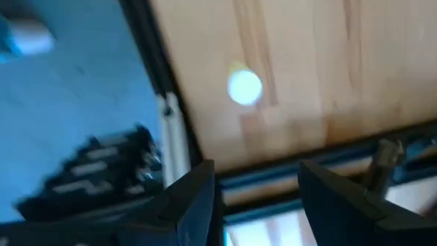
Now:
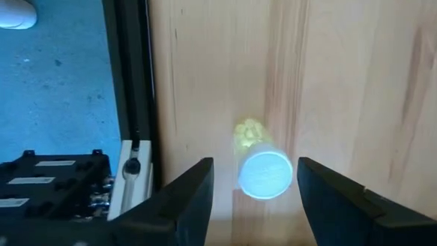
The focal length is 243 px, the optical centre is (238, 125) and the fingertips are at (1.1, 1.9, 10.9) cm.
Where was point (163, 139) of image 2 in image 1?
[182, 91]
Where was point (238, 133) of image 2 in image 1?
[231, 72]
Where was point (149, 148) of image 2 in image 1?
[174, 97]
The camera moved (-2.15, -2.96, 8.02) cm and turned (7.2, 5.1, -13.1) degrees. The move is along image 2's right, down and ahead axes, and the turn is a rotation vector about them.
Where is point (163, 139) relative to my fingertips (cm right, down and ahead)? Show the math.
Match in image 1: (182, 91)
Lens distortion: small
Without the rotation = (182, 91) rotated by (-7.2, -5.1, 13.1) degrees = (166, 107)
Disparity in y = 107 − 139 = -32 px
Pixels from centre = 107 − 125 = -18 px
Depth = (focal length × move down − pixels from centre × move ahead) ÷ disparity = (243 × (-2.96) − (-18) × 8.02) ÷ (-32) = (-719.28 − (-144.36)) ÷ (-32) = -574.92 ÷ (-32) = 18.0 cm
Right of the camera = (x − centre x) × depth ÷ focal length = (163 − 238) × 18.0 ÷ 243 = -5.6 cm
Down from the camera = (y − centre y) × depth ÷ focal length = (139 − 125) × 18.0 ÷ 243 = 1.0 cm
From the fingertips = (right, down, depth) − fingertips = (-5.6, 1.0, 18.0) − (1.1, 1.9, 10.9) = (-6.7, -0.9, 7.1) cm
Would the fingertips close on that exact spot? no
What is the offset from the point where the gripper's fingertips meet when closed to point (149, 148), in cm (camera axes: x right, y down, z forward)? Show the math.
Match in image 1: (174, 97)
Lens distortion: small
Without the rotation = (174, 97) rotated by (-7.2, -5.1, 13.1) degrees = (156, 111)
Disparity in y = 111 − 148 = -37 px
Pixels from centre = 111 − 125 = -14 px
Depth = (focal length × move down − pixels from centre × move ahead) ÷ disparity = (243 × (-2.96) − (-14) × 8.02) ÷ (-37) = (-719.28 − (-112.28)) ÷ (-37) = -607 ÷ (-37) = 16.4 cm
Right of the camera = (x − centre x) × depth ÷ focal length = (149 − 238) × 16.4 ÷ 243 = -6.0 cm
Down from the camera = (y − centre y) × depth ÷ focal length = (148 − 125) × 16.4 ÷ 243 = 1.6 cm
From the fingertips = (right, down, depth) − fingertips = (-6.0, 1.6, 16.4) − (1.1, 1.9, 10.9) = (-7.1, -0.3, 5.5) cm
Would the fingertips close on that exact spot? no
